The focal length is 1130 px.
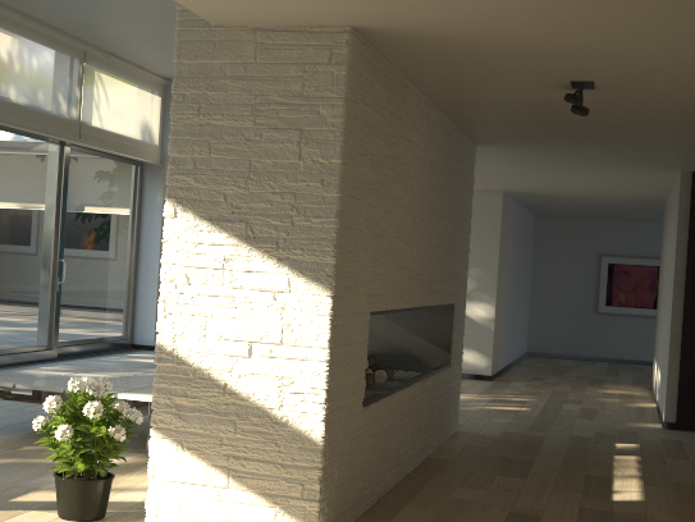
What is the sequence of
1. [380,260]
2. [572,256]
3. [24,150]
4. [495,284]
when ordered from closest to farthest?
1. [380,260]
2. [24,150]
3. [495,284]
4. [572,256]

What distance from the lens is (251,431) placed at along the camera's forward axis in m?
4.25

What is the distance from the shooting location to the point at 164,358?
14.2 ft

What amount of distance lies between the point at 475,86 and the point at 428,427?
2122mm

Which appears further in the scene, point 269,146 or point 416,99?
point 416,99

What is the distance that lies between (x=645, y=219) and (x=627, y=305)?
1319 millimetres

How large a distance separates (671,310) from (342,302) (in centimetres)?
514

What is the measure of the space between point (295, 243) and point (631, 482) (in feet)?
9.63

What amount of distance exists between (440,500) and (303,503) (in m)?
1.32

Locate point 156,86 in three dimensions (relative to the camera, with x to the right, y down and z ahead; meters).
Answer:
(-2.10, -1.92, 12.40)

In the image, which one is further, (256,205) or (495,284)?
(495,284)

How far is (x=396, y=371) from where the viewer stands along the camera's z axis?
7248mm

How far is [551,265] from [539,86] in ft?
36.1

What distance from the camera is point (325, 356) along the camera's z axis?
418 centimetres

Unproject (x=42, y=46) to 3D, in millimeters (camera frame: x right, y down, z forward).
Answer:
(-2694, -1897, 9920)

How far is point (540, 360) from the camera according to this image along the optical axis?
15.3 m

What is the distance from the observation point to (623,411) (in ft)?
32.0

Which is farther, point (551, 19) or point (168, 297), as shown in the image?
point (168, 297)

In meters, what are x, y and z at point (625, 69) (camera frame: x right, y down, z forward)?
(1.14, -0.79, 4.77)

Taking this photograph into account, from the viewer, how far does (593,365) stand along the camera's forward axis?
15.0 meters

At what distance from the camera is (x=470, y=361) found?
1179 centimetres

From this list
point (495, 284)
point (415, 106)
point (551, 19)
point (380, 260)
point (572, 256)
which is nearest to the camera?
point (551, 19)

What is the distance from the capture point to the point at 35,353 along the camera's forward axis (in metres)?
10.3
